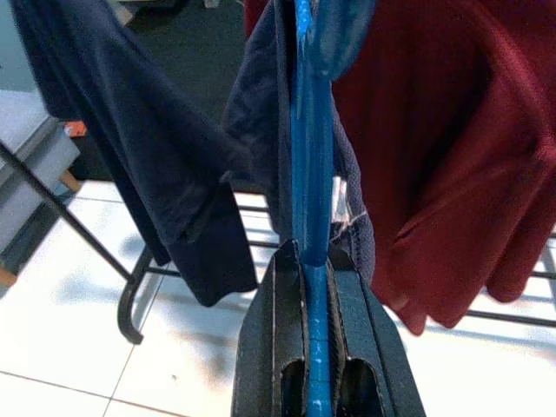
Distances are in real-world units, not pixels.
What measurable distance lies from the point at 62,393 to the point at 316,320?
96.0 centimetres

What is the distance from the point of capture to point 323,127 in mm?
67

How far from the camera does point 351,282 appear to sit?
8.0 centimetres

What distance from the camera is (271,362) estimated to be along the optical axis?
0.210ft

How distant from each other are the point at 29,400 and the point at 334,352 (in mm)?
1008

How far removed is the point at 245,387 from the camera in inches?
2.45

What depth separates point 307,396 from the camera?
0.066 meters

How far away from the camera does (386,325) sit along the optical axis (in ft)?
0.239

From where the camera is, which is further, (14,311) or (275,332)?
(14,311)

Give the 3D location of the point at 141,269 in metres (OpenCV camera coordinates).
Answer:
(-0.343, 0.164, 0.867)

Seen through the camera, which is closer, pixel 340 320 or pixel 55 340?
pixel 340 320

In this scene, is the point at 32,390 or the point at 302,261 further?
the point at 32,390

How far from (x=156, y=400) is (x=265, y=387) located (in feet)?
2.786

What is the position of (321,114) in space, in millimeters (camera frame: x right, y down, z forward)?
(8, -17, 66)

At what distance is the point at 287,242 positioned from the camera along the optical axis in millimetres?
90

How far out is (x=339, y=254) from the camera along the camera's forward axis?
8.8 centimetres

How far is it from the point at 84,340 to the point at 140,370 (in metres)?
0.173

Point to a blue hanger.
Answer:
[311, 156]
